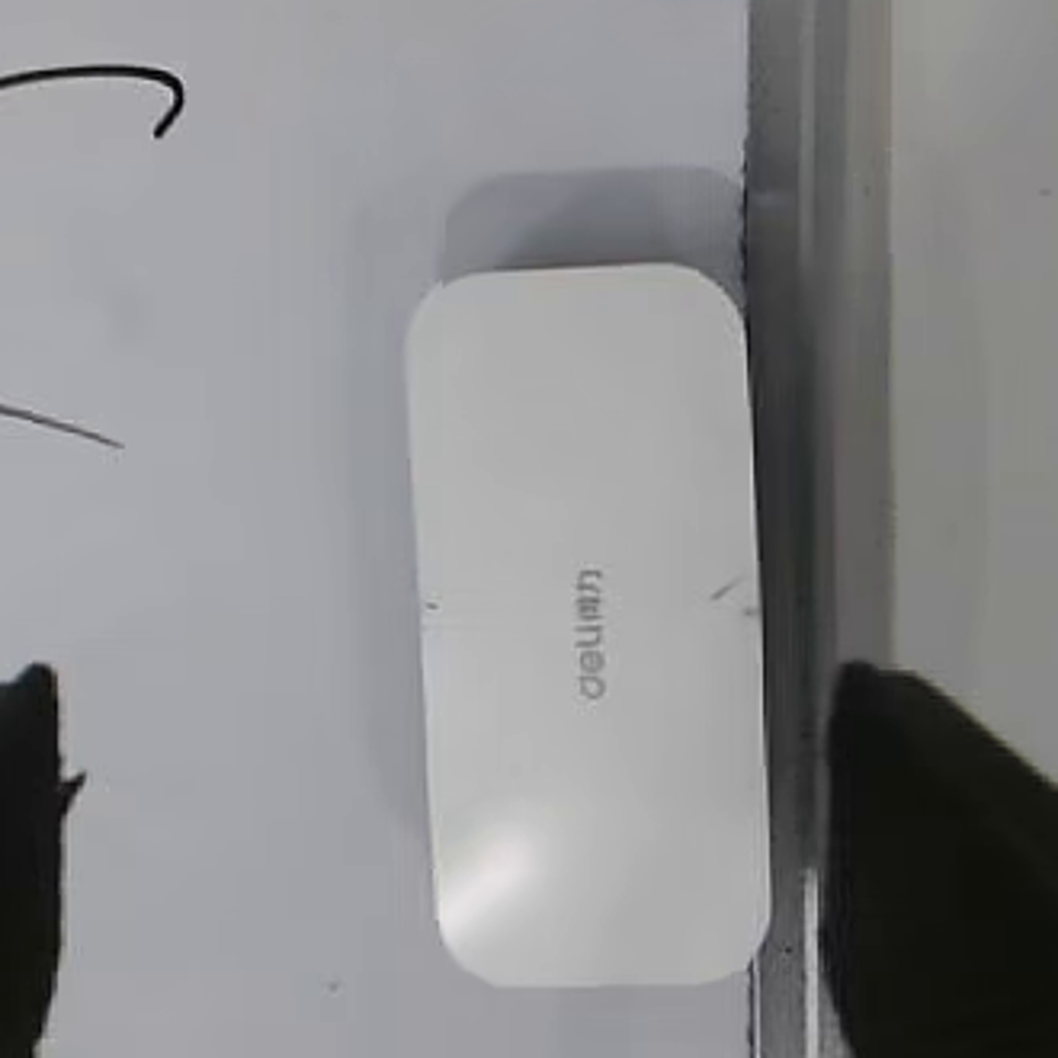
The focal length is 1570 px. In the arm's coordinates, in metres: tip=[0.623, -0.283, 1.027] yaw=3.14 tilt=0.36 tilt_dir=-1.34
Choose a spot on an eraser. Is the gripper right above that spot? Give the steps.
Eraser: pixel (581, 623)
Where the gripper would land: (498, 519)
Gap right in the image: about 0.016 m
Gap up in the image: about -0.019 m
Image right, in the arm's axes = (cos(yaw), sin(yaw)) = (cos(3.14), sin(3.14)) = (-1.000, 0.002)
Image up, in the arm's axes = (-sin(yaw), cos(yaw)) = (-0.002, -1.000)
Move = gap right * image right + gap up * image up = 0.016 * (-1.000, 0.002) + (-0.019) * (-0.002, -1.000) = (-0.016, 0.019) m
Goal = tip + move = (0.623, -0.283) + (-0.016, 0.019) = (0.607, -0.264) m
Length of the move = sqrt((-0.016)^2 + 0.019^2) = 0.025 m
Lined up (within 0.02 m)? 0.025 >= 0.02, so no
